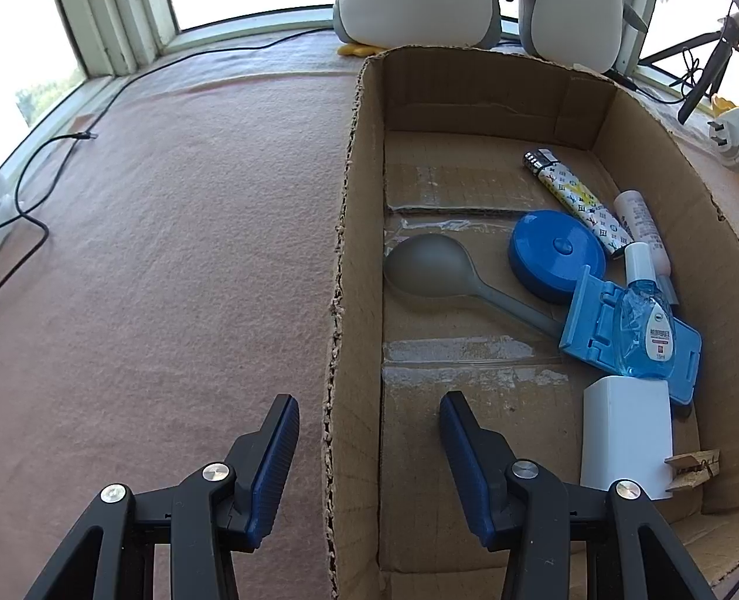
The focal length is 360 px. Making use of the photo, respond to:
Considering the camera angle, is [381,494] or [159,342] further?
[159,342]

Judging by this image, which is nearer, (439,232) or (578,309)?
(578,309)

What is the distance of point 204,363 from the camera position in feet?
0.478

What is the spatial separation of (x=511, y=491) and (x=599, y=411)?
6.1cm

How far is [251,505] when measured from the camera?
0.225ft

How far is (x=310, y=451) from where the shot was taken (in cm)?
12.6

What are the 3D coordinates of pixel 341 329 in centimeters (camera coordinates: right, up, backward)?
(-0.6, -0.7, -8.4)

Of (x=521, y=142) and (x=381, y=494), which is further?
(x=521, y=142)

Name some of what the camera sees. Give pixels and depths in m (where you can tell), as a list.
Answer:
- patterned lighter (574, 201): 0.167 m
- grey spoon (433, 270): 0.161 m
- white block (626, 436): 0.095 m
- wooden clothespin (693, 471)
- blue round case (557, 254): 0.149 m
- blue holder (598, 323): 0.125 m

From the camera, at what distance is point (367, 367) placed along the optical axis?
0.362 feet

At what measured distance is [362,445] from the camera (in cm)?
9.5

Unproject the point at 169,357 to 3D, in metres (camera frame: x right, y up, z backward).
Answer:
(-0.092, -0.026, -0.147)

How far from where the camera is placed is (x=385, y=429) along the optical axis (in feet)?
0.410

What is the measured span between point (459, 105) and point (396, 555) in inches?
9.54

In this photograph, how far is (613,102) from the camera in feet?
0.573

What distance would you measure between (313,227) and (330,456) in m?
0.136

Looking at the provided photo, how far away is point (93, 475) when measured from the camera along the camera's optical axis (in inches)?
4.57

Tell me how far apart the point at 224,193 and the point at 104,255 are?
89 mm
